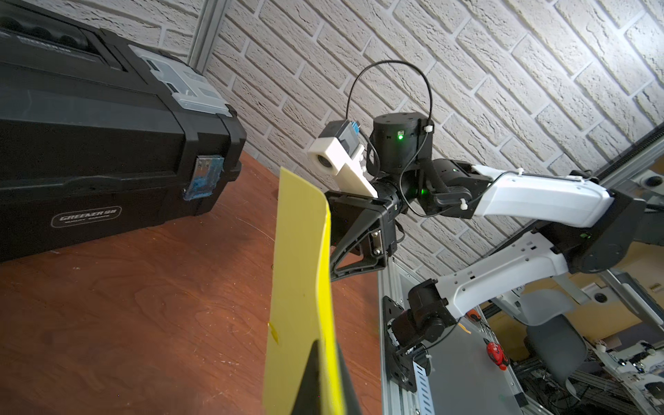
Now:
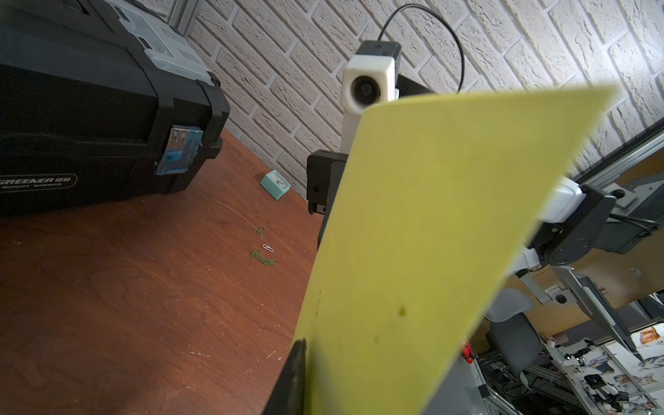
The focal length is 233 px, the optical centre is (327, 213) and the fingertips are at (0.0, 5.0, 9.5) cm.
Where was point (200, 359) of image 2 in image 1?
[230, 367]
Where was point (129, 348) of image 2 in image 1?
[168, 357]
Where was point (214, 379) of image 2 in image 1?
[243, 386]
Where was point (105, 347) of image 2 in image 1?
[149, 357]
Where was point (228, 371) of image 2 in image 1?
[256, 378]
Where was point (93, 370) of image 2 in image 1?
[140, 378]
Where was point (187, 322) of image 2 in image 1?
[217, 333]
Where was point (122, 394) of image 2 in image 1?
[165, 399]
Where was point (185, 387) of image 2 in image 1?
[218, 393]
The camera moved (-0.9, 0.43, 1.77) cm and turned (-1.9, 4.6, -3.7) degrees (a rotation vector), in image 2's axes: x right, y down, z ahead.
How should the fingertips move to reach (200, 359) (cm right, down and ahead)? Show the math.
In image 1: (230, 367)
Lens distortion: small
Without the rotation = (230, 367) rotated by (1.9, -4.6, 3.7) degrees = (200, 355)
Disparity in y = 355 − 359 = -4 px, too small to triangulate
Depth by eye ≈ 27.4 cm
Right of the camera ≈ -14.8 cm
Down from the camera ≈ 16.1 cm
Offset = (right, down, depth) − fingertips = (-14.8, 16.1, 27.4) − (0.0, 5.0, 9.5) = (-14.8, 11.1, 17.9) cm
Between the fingers? no
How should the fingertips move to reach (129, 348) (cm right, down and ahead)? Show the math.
In image 1: (168, 357)
Lens distortion: small
Without the rotation = (168, 357) rotated by (1.9, -4.6, 3.7) degrees = (133, 344)
Disparity in x = 133 − 129 = 4 px, too small to triangulate
Depth by eye ≈ 23.9 cm
Right of the camera ≈ -20.3 cm
Down from the camera ≈ 12.9 cm
Offset = (right, down, depth) − fingertips = (-20.3, 12.9, 23.9) − (0.0, 5.0, 9.5) = (-20.3, 7.9, 14.4) cm
Between the fingers? no
